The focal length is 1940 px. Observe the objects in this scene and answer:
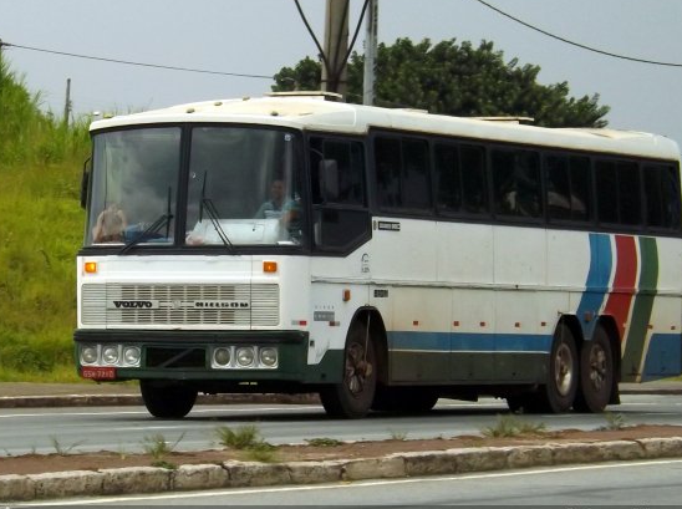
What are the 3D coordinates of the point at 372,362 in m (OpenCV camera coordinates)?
(0.35, 1.19, 21.23)

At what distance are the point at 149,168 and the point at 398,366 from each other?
3550mm

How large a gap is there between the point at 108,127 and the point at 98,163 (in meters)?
0.41

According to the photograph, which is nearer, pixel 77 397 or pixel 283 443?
pixel 283 443

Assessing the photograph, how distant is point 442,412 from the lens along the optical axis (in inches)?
979

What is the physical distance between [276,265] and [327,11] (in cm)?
906

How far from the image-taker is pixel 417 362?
22.0 metres

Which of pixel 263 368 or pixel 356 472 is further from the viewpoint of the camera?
pixel 263 368

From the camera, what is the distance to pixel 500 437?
16.0 meters

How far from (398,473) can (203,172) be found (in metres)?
7.35

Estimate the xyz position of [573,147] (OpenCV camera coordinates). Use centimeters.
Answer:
(299, -138, 2490)

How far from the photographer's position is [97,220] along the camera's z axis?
2101 centimetres

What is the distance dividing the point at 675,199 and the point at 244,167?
855 cm

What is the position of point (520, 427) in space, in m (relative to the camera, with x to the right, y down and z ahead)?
(1.52, 1.46, 16.40)

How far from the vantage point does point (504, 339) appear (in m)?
23.4

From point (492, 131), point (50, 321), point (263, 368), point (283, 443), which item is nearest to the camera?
point (283, 443)

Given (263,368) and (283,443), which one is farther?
(263,368)

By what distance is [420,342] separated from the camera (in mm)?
21984

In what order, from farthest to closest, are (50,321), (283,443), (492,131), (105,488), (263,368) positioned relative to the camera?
(50,321) → (492,131) → (263,368) → (283,443) → (105,488)

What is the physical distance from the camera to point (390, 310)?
21.5 metres

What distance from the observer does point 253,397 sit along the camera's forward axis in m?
28.1

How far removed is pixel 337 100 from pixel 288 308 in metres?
3.63

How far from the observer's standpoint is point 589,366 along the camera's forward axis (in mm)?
24885
